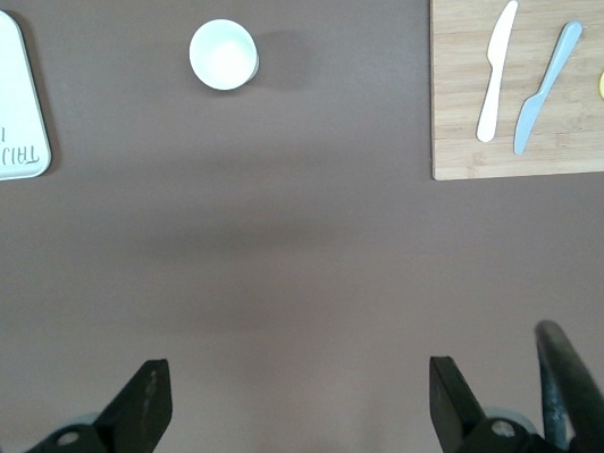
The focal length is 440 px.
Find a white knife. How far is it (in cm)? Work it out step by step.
Position in the image: (501, 34)
Edges: (482, 141), (506, 5)
Size in pixels = √((506 - 482)² + (141 - 5)²) = 138 px
Physical size ≈ 17.0 cm
Depth = focal length · physical size / size in pixels = 440 · 17.0 / 138 = 54.2 cm
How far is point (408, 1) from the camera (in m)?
0.55
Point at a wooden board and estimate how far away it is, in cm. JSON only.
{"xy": [581, 134], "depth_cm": 57.6}
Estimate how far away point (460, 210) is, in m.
0.61
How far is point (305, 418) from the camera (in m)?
0.69
